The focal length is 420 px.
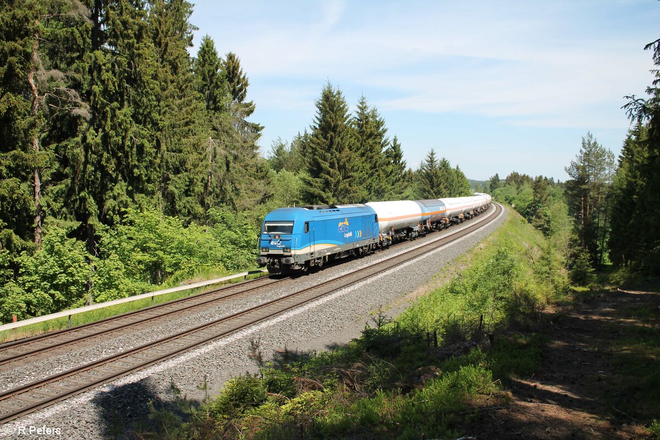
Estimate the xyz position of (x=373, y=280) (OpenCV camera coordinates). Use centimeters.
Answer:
(206, 290, 2006)

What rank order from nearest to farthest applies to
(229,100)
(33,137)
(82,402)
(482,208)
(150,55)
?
(82,402) < (33,137) < (150,55) < (229,100) < (482,208)

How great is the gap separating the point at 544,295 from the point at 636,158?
25.9 m

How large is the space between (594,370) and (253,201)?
30.7 meters

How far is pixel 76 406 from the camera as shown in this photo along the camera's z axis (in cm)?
827

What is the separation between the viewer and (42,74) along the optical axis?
1920 cm

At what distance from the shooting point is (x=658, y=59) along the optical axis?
32.8 ft

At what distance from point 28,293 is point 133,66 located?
513 inches

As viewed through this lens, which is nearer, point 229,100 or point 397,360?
point 397,360

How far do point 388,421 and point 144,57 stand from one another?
23525 millimetres

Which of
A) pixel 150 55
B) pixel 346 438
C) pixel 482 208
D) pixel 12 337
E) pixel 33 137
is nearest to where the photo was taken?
pixel 346 438

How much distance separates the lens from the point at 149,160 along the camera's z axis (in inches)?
1005

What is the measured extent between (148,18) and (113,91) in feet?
34.8

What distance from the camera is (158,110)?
85.4 ft

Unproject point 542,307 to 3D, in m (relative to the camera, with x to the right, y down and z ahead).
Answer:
(7.22, 2.97, 14.32)

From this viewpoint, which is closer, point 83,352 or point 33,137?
point 83,352

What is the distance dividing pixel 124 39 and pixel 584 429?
25.6 m

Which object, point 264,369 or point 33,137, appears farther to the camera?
point 33,137

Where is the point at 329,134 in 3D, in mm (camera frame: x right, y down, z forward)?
(-27, -8327, 40969)

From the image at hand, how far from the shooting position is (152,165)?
26.1m

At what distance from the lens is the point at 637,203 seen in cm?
2933

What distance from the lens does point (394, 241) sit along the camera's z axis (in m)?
35.0

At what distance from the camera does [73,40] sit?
822 inches
